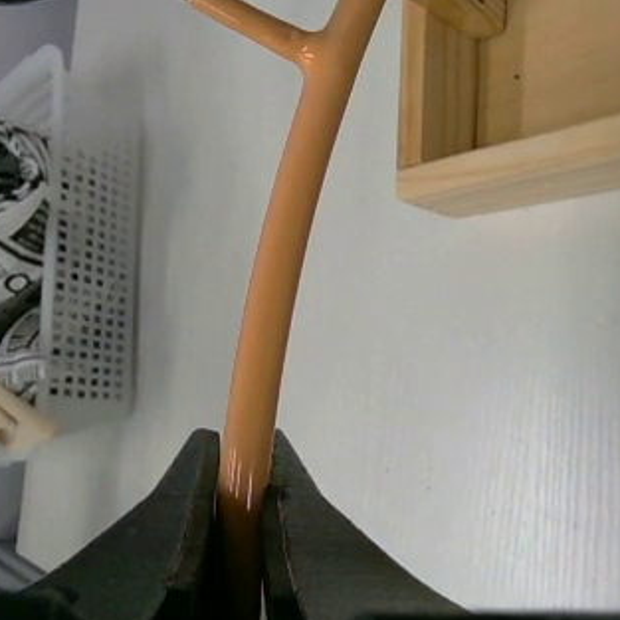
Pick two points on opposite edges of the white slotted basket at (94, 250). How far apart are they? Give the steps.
Physical size ≈ 31.8 cm
Edge pixels: (30, 57), (128, 410)
Size in pixels = √((128 − 30)² + (410 − 57)²) = 366 px
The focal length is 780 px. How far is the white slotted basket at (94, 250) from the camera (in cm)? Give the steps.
Depth = focal length × physical size / size in pixels = 780 × 31.8 / 366 = 67.8 cm
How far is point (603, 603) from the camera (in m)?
0.344
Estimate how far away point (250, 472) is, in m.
0.110
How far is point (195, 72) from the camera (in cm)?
66.1
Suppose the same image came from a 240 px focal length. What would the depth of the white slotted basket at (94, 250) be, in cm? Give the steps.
Depth = focal length × physical size / size in pixels = 240 × 31.8 / 366 = 20.9 cm
